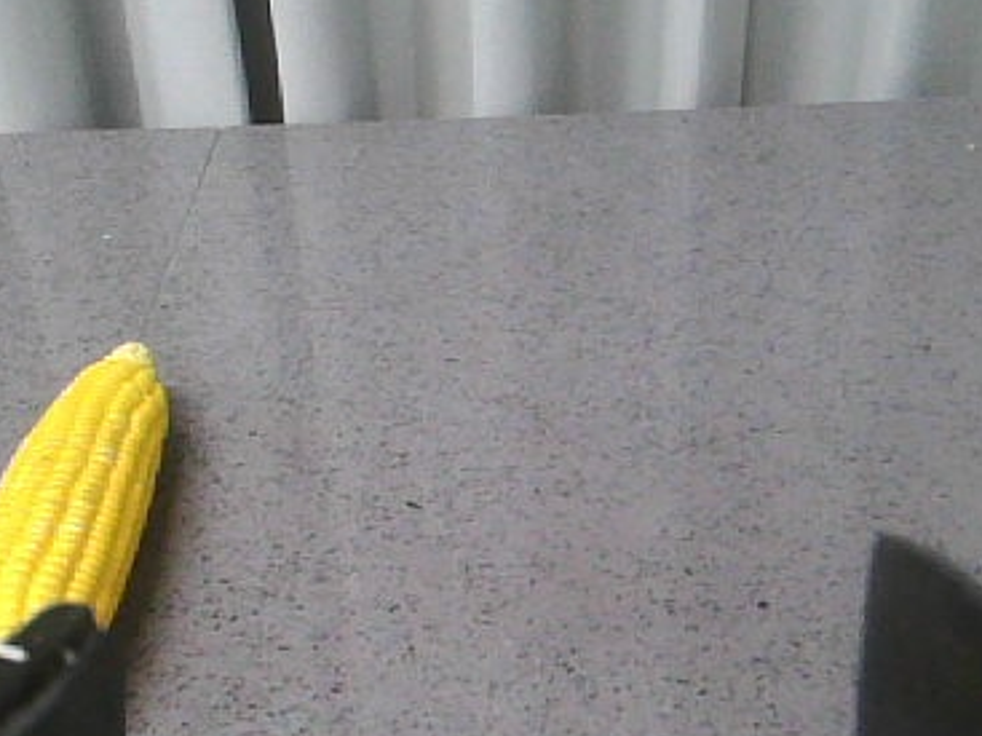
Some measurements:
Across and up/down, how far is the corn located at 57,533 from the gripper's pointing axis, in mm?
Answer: left 128 mm and down 123 mm
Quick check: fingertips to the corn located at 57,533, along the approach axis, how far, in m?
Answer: about 0.245 m
